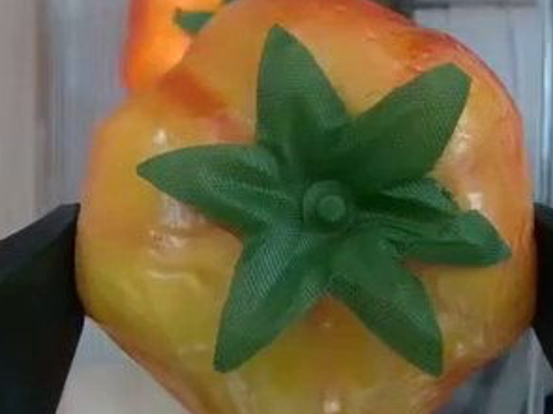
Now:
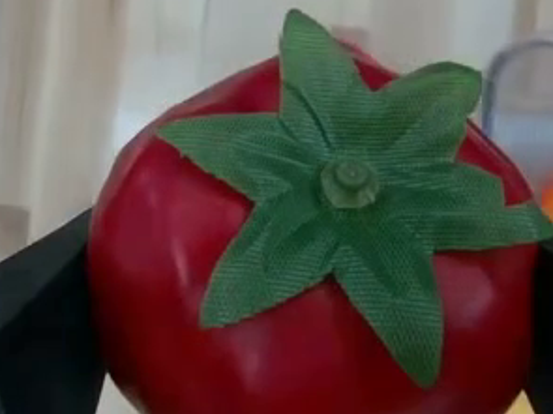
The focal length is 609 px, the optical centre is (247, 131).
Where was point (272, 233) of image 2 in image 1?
moved
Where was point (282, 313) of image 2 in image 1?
moved
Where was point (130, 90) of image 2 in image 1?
out of view
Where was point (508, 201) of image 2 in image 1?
on the gripper
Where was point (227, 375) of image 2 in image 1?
moved
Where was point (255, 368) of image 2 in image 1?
moved
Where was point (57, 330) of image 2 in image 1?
on the gripper
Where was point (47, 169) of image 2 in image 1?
out of view
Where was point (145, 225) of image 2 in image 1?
moved
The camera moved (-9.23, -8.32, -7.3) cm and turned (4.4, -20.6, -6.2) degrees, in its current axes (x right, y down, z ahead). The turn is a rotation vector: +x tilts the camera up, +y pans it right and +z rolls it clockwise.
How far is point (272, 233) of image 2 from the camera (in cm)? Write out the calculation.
In image 1: it moved, so can't triangulate
Estimated depth ≈ 6.9 cm
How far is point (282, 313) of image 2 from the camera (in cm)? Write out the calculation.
In image 1: it moved, so can't triangulate
Estimated depth ≈ 6.7 cm
